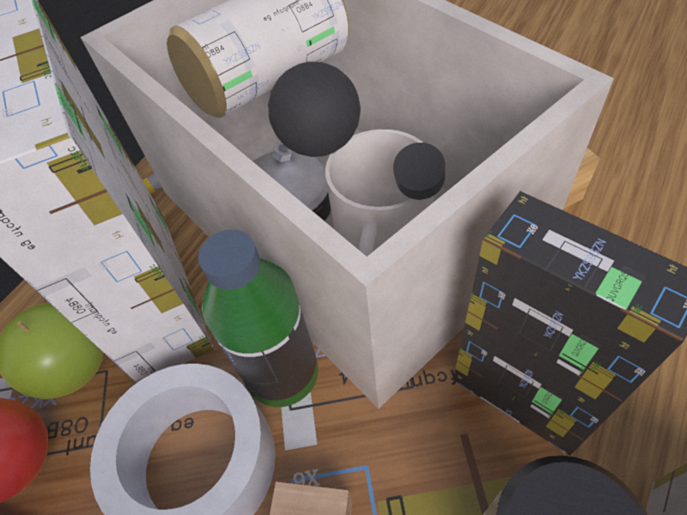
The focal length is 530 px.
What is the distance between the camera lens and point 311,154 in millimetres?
383

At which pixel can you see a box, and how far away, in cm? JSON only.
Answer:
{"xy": [566, 320], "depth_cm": 25.3}

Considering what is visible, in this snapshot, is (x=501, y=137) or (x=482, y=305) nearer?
(x=482, y=305)

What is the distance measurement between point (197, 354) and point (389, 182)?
0.211 meters

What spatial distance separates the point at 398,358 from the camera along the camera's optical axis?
34.8 centimetres

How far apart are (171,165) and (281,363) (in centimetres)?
18.9

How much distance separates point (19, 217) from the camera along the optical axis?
25.8 centimetres

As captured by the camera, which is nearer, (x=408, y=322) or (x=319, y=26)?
(x=408, y=322)

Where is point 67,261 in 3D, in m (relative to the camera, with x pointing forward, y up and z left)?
(0.292, -0.002, 0.150)

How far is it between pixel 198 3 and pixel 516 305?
0.338 metres

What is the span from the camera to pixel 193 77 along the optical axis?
1.214 feet

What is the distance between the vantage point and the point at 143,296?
1.118 ft

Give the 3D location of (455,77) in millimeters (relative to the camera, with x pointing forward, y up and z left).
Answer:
(395, 133, -83)

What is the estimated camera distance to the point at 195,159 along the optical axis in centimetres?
34.8

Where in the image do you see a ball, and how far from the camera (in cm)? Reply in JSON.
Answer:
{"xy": [313, 109], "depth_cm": 35.6}

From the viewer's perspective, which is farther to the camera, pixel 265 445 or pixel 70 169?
pixel 265 445

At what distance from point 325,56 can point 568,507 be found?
334 mm

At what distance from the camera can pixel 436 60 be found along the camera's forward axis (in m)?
0.399

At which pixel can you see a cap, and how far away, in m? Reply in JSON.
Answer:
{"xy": [419, 171], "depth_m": 0.355}

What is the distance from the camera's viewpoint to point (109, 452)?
337 mm
